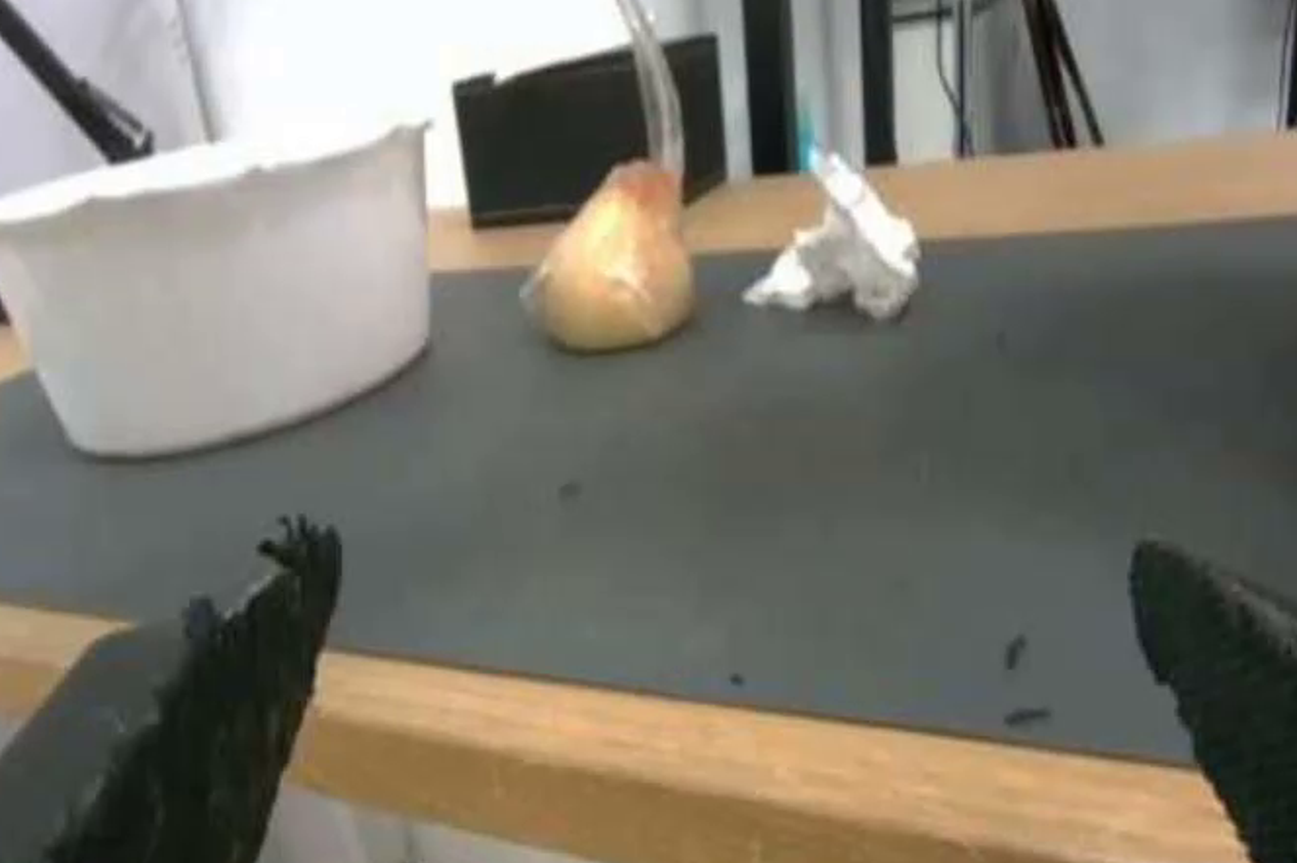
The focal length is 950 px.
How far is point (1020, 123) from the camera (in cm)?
267.8
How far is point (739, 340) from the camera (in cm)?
46.2
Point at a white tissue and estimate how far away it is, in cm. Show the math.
Position in the image: (864, 250)
Opposite edges: (797, 231), (911, 292)
Size in the image = sqrt((911 - 797)^2 + (292 - 231)^2) = 129 px
Physical size ≈ 6.0 cm
Depth = focal length * physical size / size in the image = 950 * 6.0 / 129 = 44.2 cm
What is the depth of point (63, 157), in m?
1.194
